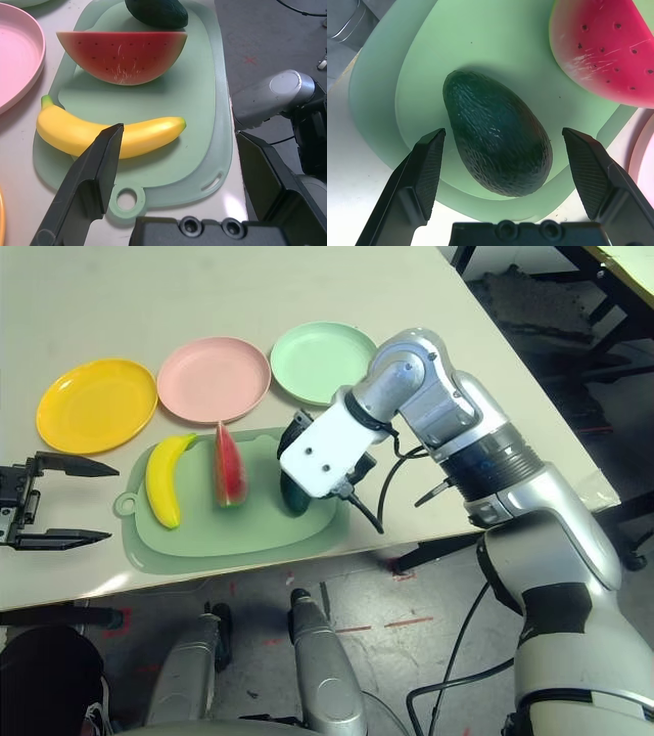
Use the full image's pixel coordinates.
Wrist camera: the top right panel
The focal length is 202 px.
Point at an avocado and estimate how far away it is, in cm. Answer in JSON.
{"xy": [498, 135], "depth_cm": 11.0}
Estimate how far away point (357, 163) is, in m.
0.135
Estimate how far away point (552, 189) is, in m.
0.179
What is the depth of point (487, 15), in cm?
13.5
